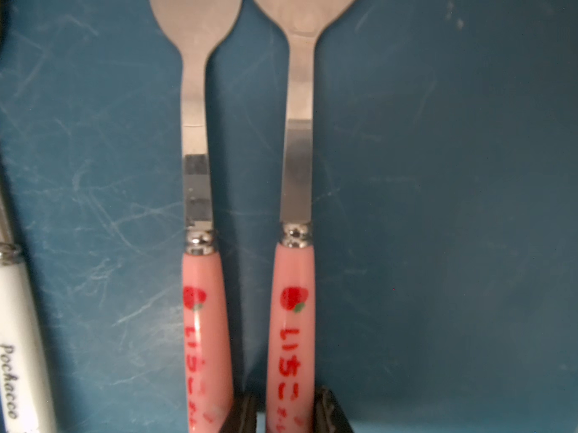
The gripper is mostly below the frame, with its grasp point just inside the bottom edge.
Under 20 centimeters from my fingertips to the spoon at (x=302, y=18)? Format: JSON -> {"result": true}
